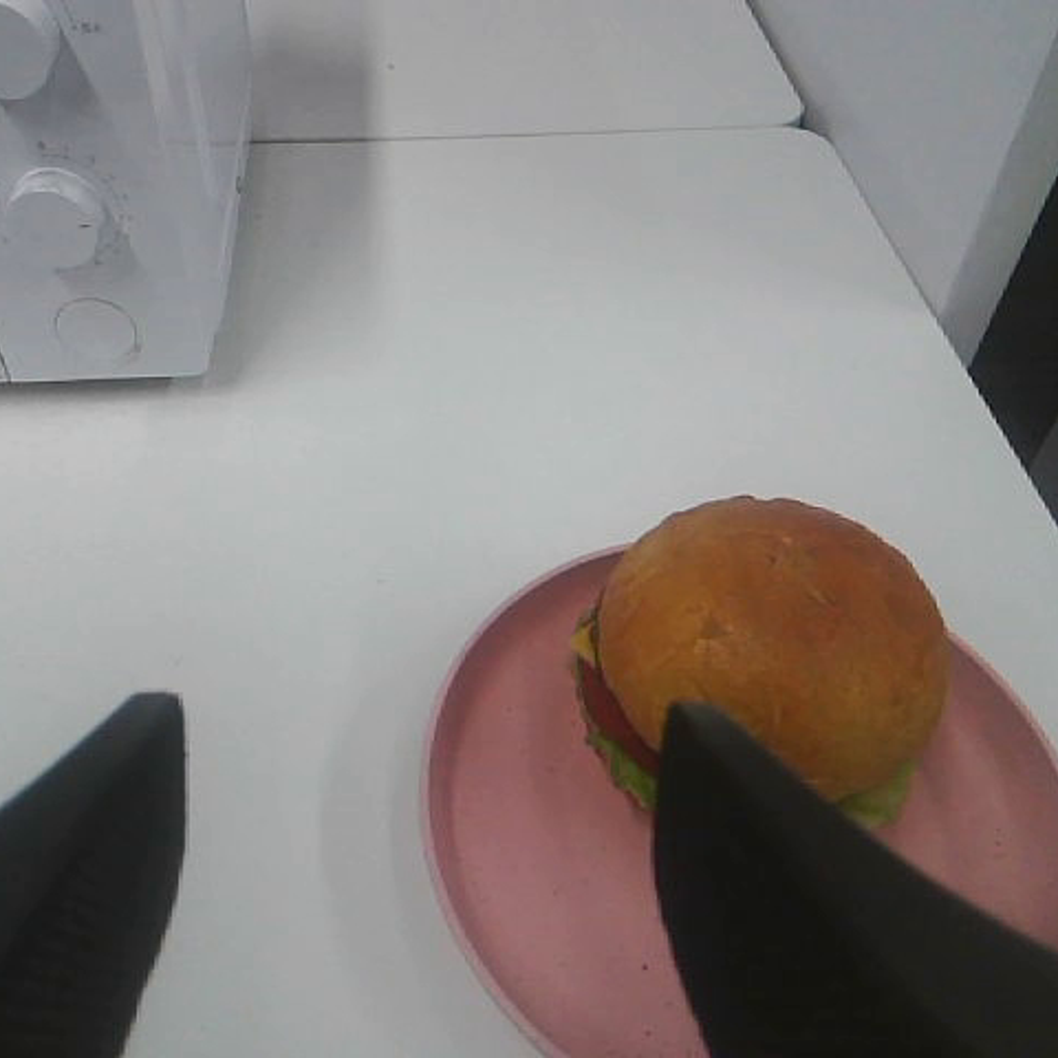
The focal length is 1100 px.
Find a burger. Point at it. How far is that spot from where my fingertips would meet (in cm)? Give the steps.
Where the fingertips would meet: pixel (432, 774), depth: about 12.0 cm
Burger: pixel (772, 629), depth: about 30.7 cm
Ahead = object depth - fingertip depth = 30.7 - 12.0 = 18.7 cm
Right of the fingertips: about 9.5 cm
Down from the fingertips: about 0.8 cm
Total distance = sqrt(ahead^2 + right^2 + down^2) = sqrt(18.7^2 + 9.5^2 + 0.8^2) = 21.0 cm
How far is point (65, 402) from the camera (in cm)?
53.1
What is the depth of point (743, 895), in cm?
9.8
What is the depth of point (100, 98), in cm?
41.9
